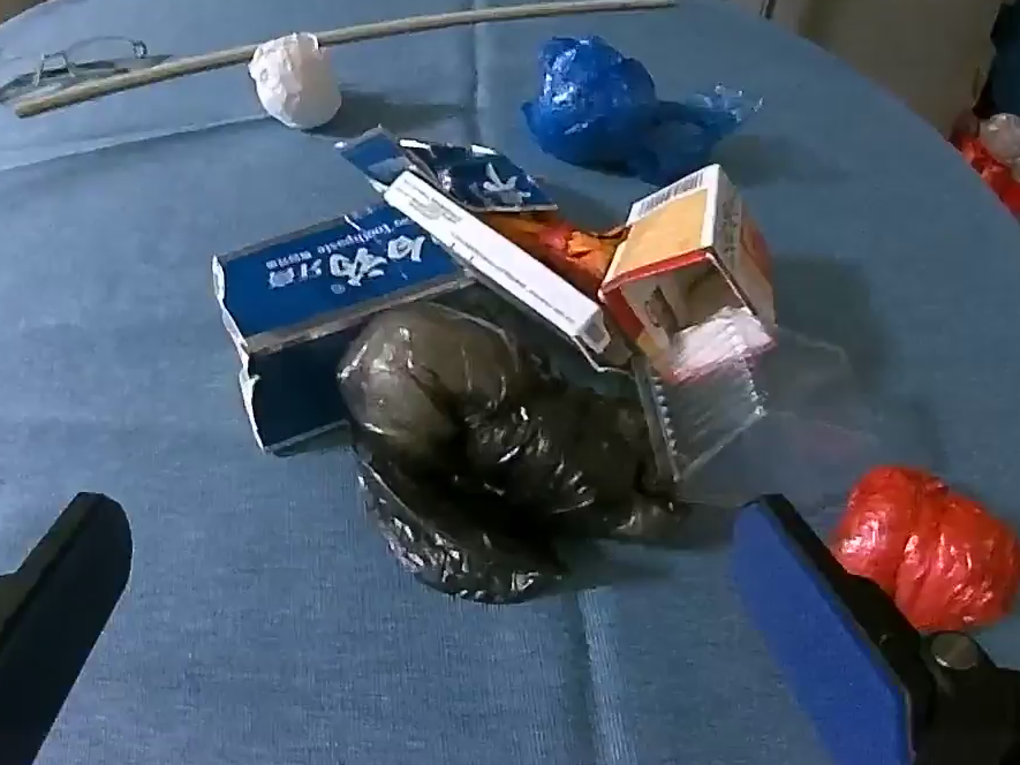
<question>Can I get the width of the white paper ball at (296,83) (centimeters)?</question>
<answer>It measures about 4 centimeters.</answer>
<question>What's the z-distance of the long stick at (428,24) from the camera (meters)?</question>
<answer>I'd say 0.51 meters.</answer>
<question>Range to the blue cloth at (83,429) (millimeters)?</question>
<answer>It's about 243 millimeters away.</answer>
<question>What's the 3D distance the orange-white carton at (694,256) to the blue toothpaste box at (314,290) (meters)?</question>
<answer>The distance is about 0.13 meters.</answer>
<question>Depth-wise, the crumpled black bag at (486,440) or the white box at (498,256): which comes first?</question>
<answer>The crumpled black bag is in front.</answer>
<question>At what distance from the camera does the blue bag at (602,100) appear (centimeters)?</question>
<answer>About 34 centimeters.</answer>
